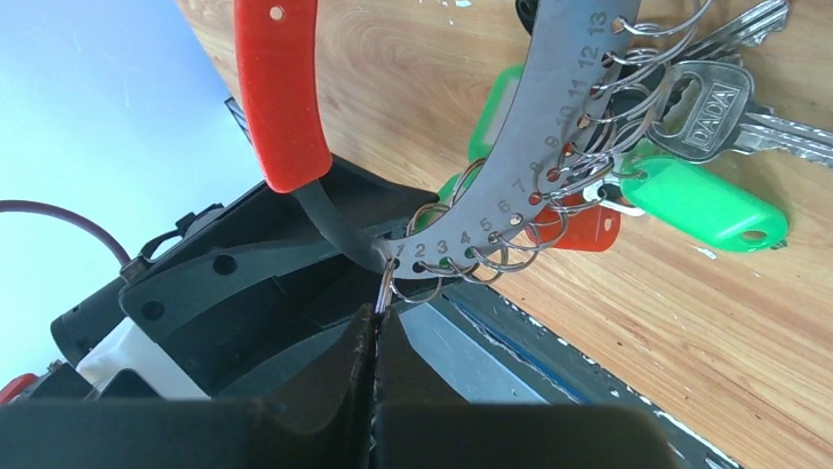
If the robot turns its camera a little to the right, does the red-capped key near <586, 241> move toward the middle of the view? Yes
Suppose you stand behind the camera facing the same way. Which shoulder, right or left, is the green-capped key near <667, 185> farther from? Left
